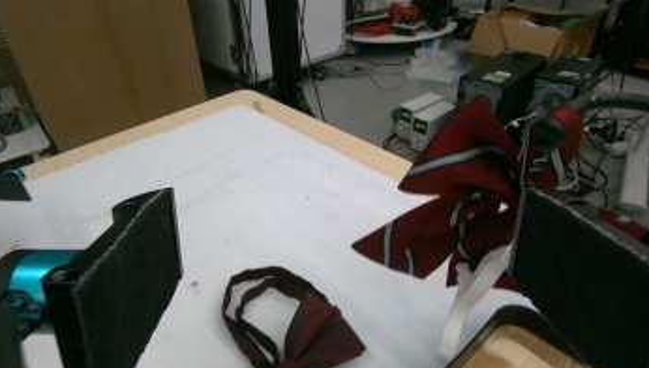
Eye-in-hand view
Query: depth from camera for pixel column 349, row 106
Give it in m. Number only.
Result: 2.20
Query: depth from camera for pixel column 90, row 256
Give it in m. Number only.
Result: 0.06
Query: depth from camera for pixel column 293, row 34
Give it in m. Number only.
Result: 1.39
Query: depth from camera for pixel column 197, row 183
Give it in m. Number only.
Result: 0.48
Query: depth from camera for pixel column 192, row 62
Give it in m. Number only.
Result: 1.94
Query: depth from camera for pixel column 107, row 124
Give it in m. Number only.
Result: 1.83
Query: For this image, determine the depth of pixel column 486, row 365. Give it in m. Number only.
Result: 0.28
